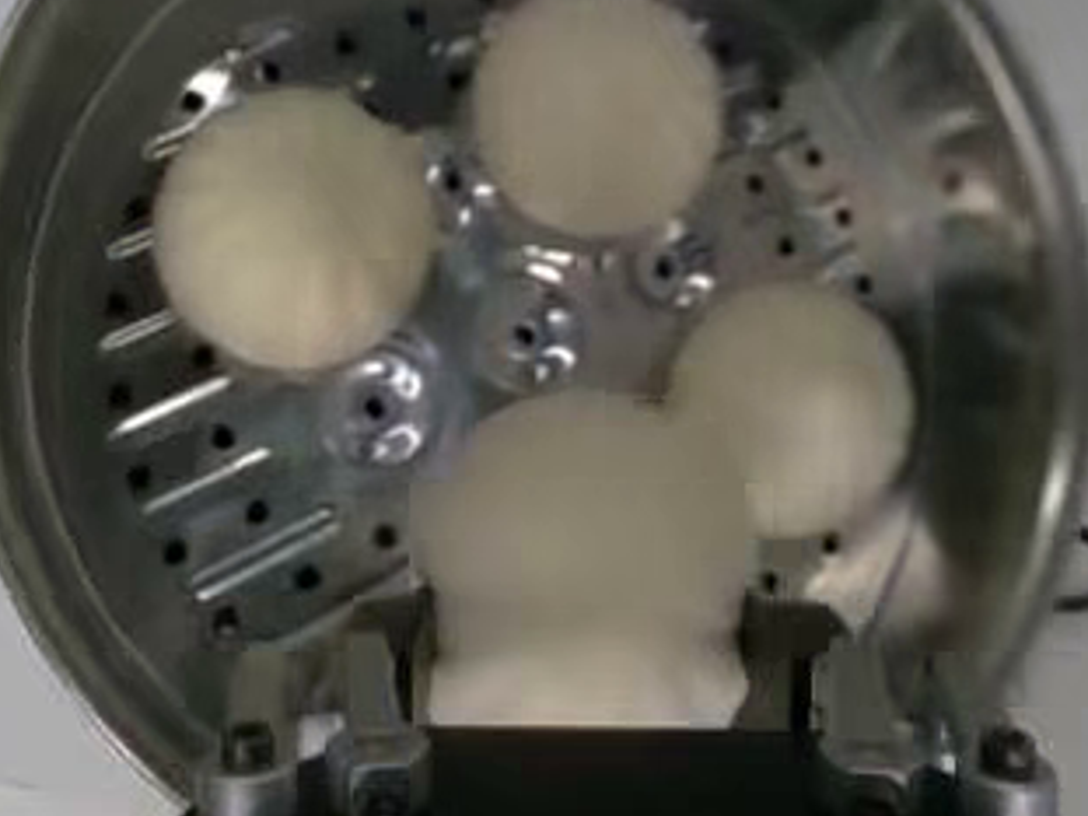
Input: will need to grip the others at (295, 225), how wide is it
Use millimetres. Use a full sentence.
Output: The physical width of the others at (295, 225) comes out to 74 millimetres.
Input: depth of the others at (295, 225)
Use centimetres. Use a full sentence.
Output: The distance from the camera to the others at (295, 225) is 28.8 centimetres.
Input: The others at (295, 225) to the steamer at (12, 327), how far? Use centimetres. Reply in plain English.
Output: Straight-line distance, the others at (295, 225) to the steamer at (12, 327): 7.4 centimetres.
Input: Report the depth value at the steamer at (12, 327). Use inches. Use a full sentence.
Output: From where the picture was taken, the steamer at (12, 327) is about 11.1 inches away.
